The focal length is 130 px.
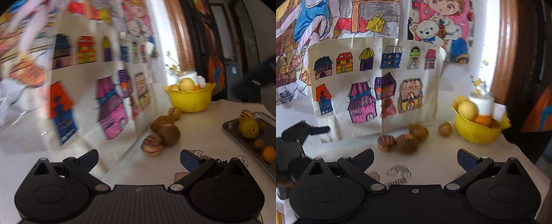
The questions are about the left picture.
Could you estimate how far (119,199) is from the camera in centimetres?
5.1

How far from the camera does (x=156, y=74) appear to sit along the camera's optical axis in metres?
0.469

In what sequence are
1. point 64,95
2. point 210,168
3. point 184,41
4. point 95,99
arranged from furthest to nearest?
point 184,41 > point 95,99 > point 64,95 > point 210,168

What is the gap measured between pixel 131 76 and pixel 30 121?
0.246m

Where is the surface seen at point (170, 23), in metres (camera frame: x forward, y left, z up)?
(0.479, -0.152, 0.469)

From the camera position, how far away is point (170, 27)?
1.604 ft

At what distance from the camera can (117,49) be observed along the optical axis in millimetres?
241

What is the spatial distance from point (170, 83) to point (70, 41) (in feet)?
1.676

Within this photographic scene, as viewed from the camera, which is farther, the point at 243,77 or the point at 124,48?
the point at 243,77

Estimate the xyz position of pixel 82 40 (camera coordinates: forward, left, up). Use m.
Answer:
(0.159, 0.088, 0.123)

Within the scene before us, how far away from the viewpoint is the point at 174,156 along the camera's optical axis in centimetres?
27.4

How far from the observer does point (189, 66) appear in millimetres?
539

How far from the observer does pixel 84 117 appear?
0.184 meters

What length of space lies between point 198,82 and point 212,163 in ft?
1.487

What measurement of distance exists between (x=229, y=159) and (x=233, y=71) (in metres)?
1.872

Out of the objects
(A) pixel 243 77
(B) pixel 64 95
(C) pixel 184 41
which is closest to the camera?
(B) pixel 64 95

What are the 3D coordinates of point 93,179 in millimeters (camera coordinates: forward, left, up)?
(67, 27, -36)

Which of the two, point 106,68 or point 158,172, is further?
point 158,172

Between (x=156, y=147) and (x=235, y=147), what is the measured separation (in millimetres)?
199

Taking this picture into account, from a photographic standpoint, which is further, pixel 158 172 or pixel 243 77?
pixel 243 77

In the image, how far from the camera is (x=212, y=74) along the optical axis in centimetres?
87.3

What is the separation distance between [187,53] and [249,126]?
0.439 meters

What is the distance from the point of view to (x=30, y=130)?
11.2 centimetres
